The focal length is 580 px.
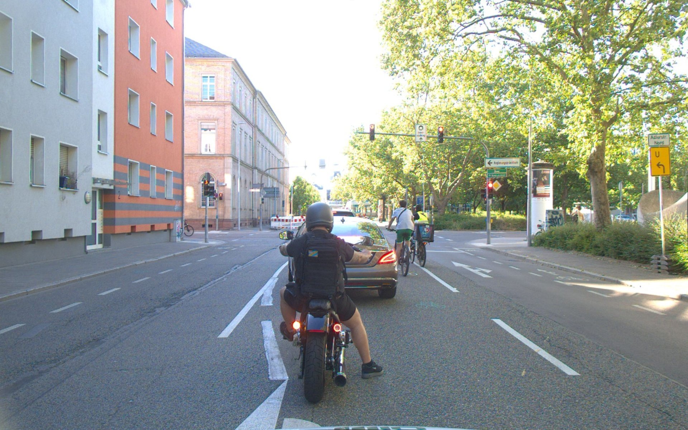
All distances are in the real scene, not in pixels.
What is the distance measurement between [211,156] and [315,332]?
45.5m

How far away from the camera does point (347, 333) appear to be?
463 centimetres

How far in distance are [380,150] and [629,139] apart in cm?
5402

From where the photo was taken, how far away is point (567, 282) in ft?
45.1

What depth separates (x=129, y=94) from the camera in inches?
936

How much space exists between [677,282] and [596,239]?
7.33 m

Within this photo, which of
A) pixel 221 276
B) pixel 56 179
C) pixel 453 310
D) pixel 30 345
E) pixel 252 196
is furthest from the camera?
pixel 252 196

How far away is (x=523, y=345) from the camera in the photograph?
6.83 m

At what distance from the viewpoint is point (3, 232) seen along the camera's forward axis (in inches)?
571

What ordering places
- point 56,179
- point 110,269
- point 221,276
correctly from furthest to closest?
point 56,179 → point 110,269 → point 221,276

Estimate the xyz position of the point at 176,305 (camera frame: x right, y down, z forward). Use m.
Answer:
(-2.99, 1.54, 10.00)

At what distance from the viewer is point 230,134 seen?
48087 mm

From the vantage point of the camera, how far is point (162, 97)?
27.6 meters

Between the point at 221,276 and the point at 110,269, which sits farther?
the point at 110,269

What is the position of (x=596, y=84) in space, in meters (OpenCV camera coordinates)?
(7.55, -3.70, 17.68)

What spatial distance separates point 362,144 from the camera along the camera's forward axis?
251ft

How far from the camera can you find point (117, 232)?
22.0 meters

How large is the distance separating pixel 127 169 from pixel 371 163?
2188 inches

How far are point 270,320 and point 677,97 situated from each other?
1827 cm

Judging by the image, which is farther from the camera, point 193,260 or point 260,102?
point 260,102

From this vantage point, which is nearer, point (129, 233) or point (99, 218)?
point (99, 218)

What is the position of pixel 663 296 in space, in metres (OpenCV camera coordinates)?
(6.26, 1.62, 11.53)

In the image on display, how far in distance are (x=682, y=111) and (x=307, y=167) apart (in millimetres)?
33636
